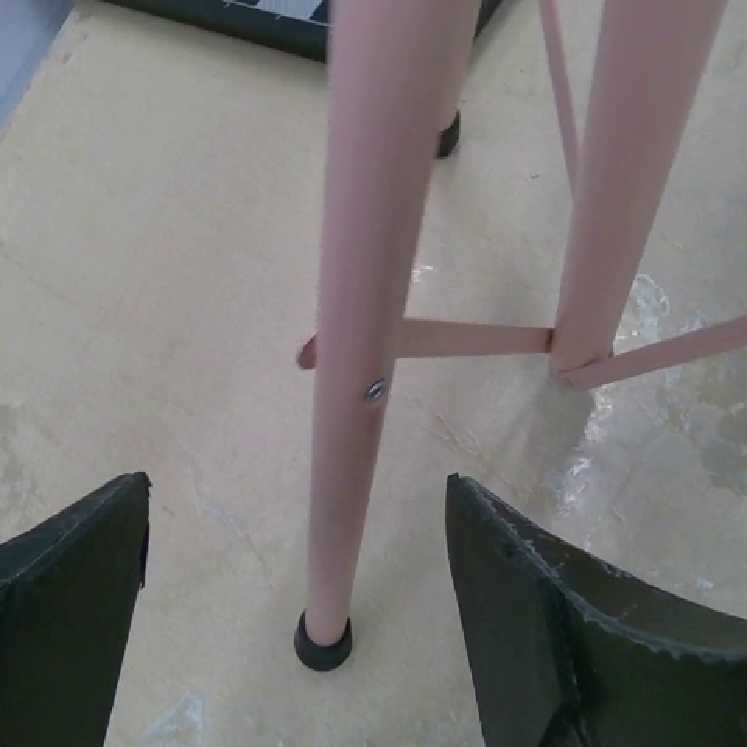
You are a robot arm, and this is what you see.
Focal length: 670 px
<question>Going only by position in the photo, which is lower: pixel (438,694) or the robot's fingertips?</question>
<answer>pixel (438,694)</answer>
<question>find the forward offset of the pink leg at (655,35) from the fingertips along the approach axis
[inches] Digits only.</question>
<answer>1.3</answer>
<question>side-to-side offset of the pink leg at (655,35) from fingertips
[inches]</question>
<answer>right by 2.4</answer>
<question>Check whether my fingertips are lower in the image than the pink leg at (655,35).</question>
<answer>yes</answer>
